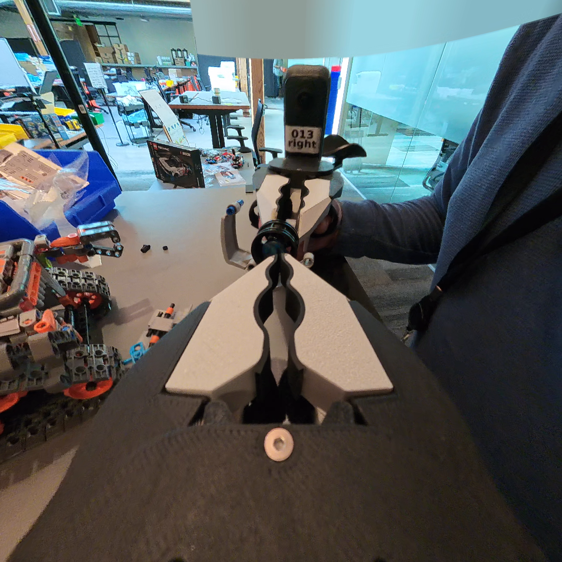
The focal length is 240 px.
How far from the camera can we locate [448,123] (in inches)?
85.33

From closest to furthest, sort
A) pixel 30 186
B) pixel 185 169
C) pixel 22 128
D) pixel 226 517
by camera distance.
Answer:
pixel 226 517, pixel 30 186, pixel 185 169, pixel 22 128

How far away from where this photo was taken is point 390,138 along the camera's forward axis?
3313mm

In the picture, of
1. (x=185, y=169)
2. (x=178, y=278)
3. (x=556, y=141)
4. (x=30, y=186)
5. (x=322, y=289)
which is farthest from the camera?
(x=185, y=169)

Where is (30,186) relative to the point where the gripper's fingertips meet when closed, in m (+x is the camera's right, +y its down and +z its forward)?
(-0.428, -0.146, 0.251)

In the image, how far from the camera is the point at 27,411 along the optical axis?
0.655 ft

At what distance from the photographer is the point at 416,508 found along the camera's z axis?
0.135 feet

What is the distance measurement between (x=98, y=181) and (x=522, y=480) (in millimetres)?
671

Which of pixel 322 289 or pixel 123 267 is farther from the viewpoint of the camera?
pixel 123 267

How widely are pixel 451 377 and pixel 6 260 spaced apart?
0.37m

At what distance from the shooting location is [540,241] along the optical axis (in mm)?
157

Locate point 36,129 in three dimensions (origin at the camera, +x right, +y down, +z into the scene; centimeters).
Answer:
(-228.1, -141.4, 219.7)

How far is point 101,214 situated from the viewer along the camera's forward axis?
44.1cm

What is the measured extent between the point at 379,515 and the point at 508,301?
0.19 metres

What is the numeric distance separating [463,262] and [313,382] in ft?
0.70

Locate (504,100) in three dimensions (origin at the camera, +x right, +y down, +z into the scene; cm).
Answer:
(19.4, -15.7, 20.5)

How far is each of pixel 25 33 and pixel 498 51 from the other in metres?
7.93

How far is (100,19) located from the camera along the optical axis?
4.88 metres

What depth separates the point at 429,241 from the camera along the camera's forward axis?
1.117 feet

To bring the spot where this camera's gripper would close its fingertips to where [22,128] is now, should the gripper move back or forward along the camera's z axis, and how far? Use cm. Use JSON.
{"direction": "forward", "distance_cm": 198.1}

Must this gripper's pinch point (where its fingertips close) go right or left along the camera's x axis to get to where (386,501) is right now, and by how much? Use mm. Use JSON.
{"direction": "right", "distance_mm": 19}

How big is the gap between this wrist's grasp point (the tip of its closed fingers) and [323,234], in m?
0.17

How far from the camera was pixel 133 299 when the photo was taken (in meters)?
0.31

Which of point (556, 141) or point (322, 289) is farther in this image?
point (556, 141)

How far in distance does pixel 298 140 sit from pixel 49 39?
4.596 feet

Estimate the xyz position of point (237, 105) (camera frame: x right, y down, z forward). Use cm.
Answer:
(-41.6, -168.0, 225.8)

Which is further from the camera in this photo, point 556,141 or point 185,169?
point 185,169
